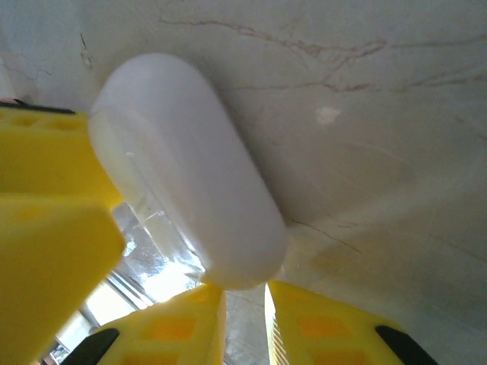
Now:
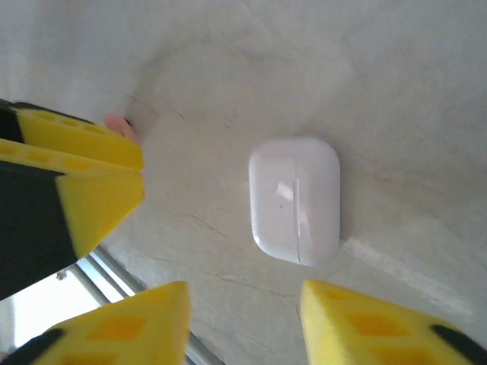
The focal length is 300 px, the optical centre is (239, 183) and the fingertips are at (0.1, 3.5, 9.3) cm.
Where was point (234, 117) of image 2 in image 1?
[87, 49]
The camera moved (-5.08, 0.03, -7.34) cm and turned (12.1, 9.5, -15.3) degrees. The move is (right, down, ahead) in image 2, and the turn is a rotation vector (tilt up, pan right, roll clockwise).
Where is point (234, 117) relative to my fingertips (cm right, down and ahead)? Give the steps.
In image 1: (87, 49)
Lens distortion: small
With the camera's turn undone = (87, 49) rotated by (-12.1, -9.5, 15.3) degrees = (70, 70)
Shift in x = 70 - 234 = -164 px
Pixels from centre = 70 - 239 = -169 px
Depth = (focal length * move right - pixels from centre * move ahead) / shift = (300 * (-5.08) - (-169) * (-7.34)) / (-164) = (-1524 - 1240.46) / (-164) = -2764.46 / (-164) = 16.9 cm
Right of the camera = (x - centre x) * depth / focal length = (234 - 239) * 16.9 / 300 = -0.3 cm
Down from the camera = (y - centre y) * depth / focal length = (117 - 183) * 16.9 / 300 = -3.7 cm
Offset = (right, down, depth) - fingertips = (-0.3, -3.7, 16.9) - (0.1, 3.5, 9.3) = (-0.4, -7.2, 7.6) cm
Is that point where the fingertips would close? no
